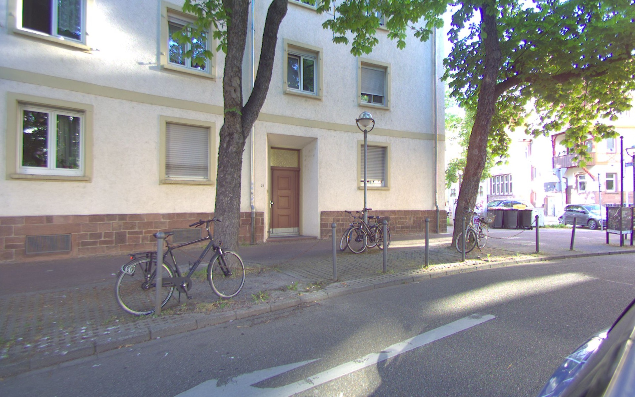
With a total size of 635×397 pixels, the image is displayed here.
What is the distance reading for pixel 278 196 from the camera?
37.8 ft

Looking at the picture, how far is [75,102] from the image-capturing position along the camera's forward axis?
7.69 metres

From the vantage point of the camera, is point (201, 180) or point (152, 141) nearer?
point (152, 141)

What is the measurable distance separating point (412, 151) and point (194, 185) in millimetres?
8467

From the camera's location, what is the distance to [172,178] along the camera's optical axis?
8.89m

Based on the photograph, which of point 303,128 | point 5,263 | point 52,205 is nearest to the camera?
point 5,263

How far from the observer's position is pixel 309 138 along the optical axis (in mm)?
11442

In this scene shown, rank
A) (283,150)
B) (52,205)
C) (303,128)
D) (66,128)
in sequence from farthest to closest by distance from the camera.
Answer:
(283,150) > (303,128) > (66,128) > (52,205)

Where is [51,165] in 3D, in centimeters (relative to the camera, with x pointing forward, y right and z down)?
(757, -605, -66)

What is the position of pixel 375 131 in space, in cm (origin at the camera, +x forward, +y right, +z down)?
(1253, 238, -233)

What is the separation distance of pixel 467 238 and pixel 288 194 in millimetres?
5919

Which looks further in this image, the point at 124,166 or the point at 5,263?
the point at 124,166

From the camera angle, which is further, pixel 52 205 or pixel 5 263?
pixel 52 205

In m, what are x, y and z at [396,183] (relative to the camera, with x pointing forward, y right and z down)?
(12.91, 3.27, -0.43)

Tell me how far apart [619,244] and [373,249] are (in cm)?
855

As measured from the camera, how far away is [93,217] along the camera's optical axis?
25.7ft

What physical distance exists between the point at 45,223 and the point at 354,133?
30.6ft

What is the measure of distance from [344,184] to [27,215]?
28.9ft

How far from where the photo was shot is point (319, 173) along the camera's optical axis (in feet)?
37.7

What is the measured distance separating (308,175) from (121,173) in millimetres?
5789

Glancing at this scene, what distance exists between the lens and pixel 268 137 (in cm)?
1086

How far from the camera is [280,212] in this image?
11.5 m

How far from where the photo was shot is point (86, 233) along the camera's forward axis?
776 cm
